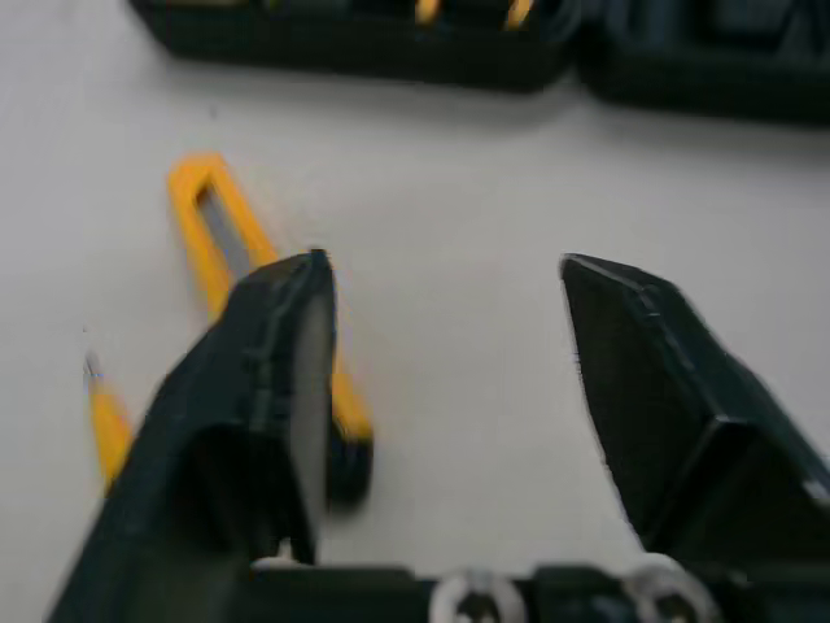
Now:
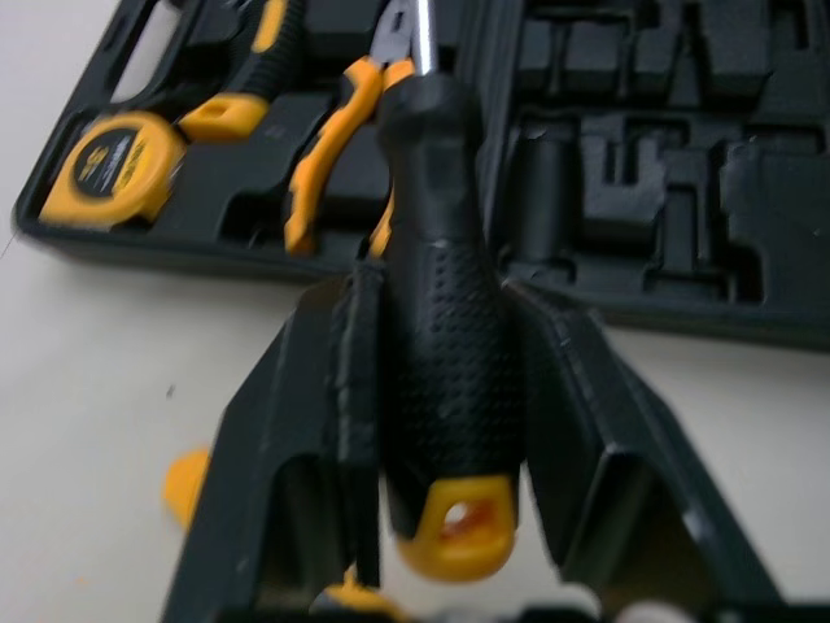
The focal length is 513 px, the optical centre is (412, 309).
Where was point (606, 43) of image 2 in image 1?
out of view
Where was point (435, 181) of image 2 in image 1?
moved
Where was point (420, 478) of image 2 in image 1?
moved
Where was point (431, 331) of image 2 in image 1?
moved
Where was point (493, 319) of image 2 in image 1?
moved
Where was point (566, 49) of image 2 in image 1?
out of view
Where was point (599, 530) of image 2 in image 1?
on the gripper
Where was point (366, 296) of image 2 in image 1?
on the gripper
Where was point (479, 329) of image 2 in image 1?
moved
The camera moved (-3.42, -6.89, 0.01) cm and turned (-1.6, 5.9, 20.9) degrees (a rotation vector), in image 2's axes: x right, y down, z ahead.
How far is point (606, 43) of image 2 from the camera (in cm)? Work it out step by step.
Same point in image 1: out of view, so can't triangulate
Depth by eye ≈ 23.1 cm
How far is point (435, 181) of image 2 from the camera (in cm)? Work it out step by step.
Same point in image 1: it moved, so can't triangulate
Depth by eye ≈ 8.8 cm
